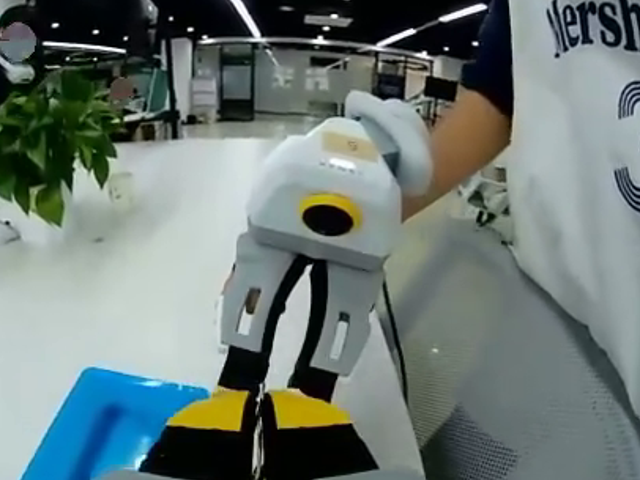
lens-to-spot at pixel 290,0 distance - 419.7 centimetres
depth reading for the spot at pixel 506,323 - 29.1 centimetres
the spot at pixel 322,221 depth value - 14.7 centimetres
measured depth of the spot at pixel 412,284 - 42.1 centimetres
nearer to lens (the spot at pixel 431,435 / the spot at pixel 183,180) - the spot at pixel 431,435
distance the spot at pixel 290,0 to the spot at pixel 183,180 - 482.4 centimetres
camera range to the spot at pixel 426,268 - 40.6 centimetres
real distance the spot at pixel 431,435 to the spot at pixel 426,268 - 20.1 centimetres
